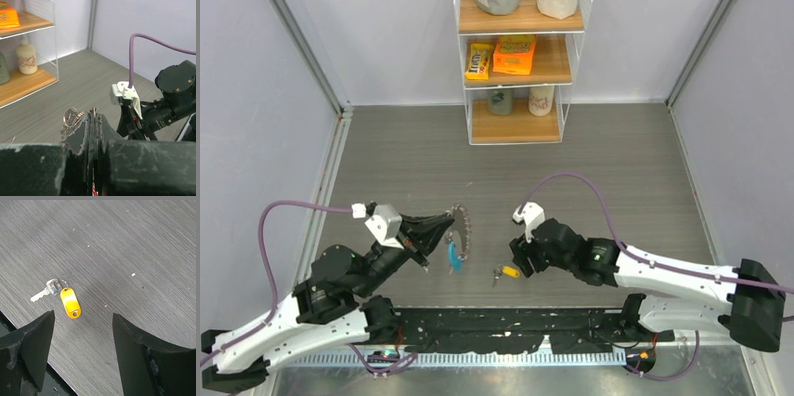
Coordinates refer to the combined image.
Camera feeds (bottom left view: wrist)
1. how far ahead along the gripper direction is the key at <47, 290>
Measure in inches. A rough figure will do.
around 3 in
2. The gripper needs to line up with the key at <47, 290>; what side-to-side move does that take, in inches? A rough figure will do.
left: 2 in
